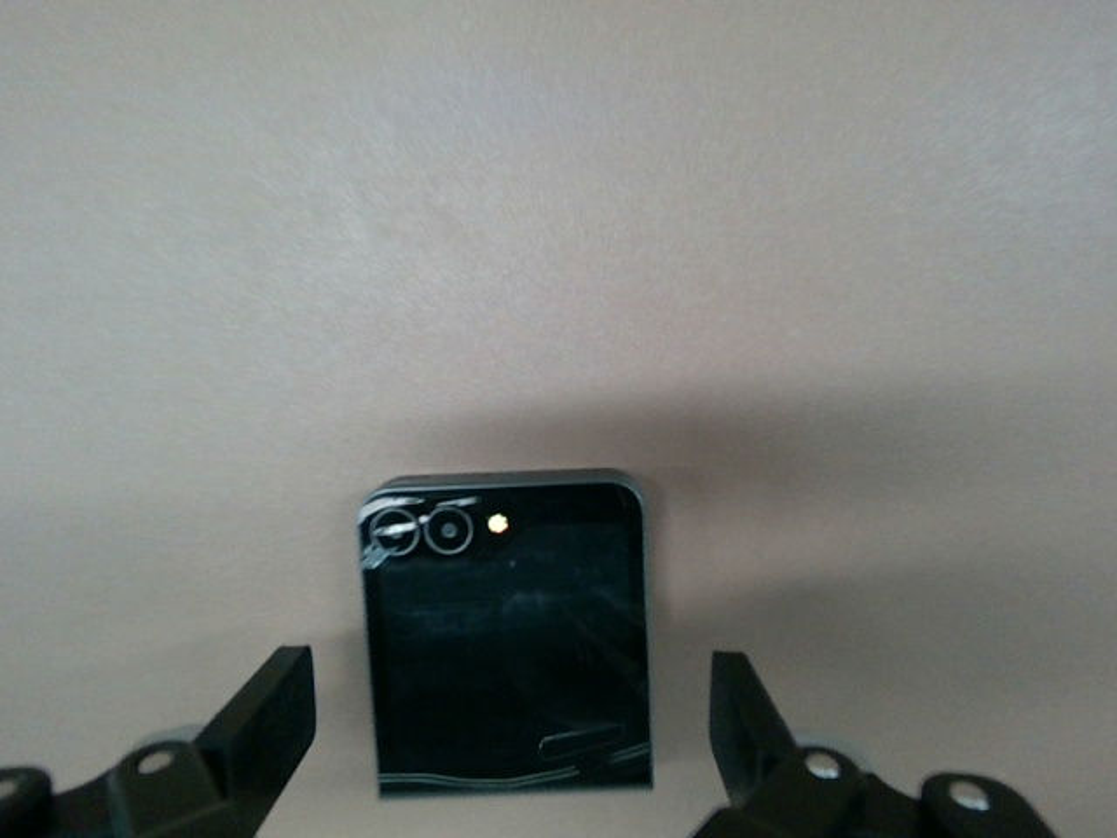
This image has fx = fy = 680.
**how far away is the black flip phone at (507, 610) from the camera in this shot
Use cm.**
Approx. 16.9 centimetres.

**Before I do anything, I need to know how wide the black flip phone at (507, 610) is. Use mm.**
Approx. 70 millimetres.

